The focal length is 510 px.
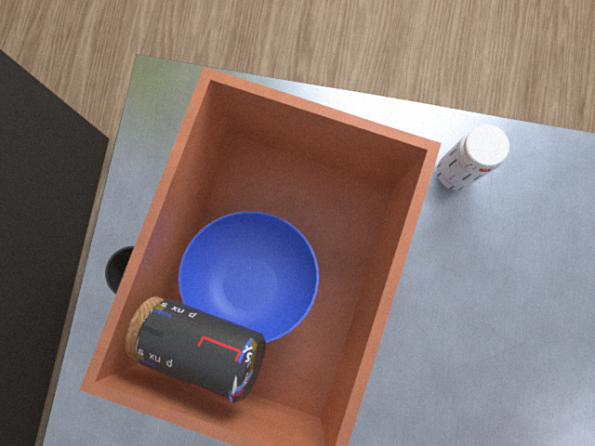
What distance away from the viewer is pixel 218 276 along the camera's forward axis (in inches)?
28.71

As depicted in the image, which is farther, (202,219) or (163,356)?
(202,219)

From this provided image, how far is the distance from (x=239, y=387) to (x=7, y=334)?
868mm

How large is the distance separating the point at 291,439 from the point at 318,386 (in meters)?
0.172

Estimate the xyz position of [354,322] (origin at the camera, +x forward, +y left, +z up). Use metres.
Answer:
(0.745, -0.083, -0.146)

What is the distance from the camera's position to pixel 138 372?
26.54 inches

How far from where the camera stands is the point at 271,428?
0.621 m

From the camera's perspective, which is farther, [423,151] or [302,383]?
[302,383]

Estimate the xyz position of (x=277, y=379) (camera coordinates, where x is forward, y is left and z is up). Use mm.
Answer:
(777, 30, -238)

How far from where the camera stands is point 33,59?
1.573 m

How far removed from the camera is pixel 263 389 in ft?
2.543

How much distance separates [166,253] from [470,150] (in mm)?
426

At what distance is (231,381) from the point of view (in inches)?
21.86

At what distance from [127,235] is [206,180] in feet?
0.548

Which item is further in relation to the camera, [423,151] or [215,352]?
[423,151]

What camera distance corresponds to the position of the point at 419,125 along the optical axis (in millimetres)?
835

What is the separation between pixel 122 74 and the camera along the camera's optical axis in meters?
1.564

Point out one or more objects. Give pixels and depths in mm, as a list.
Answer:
- jar (196, 347): 568 mm
